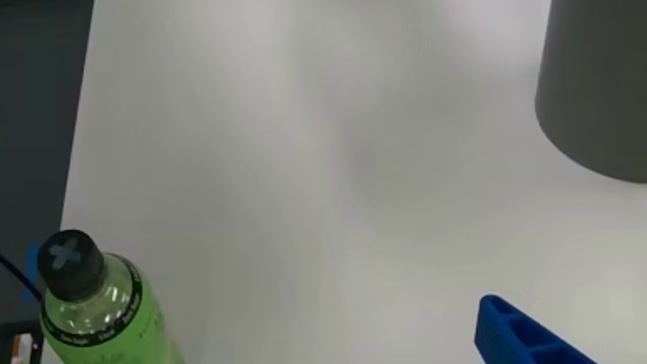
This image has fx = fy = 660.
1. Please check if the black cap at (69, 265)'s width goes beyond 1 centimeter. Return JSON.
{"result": true}
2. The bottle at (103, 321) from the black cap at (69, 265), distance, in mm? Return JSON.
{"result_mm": 40}
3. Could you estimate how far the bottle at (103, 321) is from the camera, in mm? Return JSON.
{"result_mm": 341}
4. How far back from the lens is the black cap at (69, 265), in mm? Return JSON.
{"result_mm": 321}
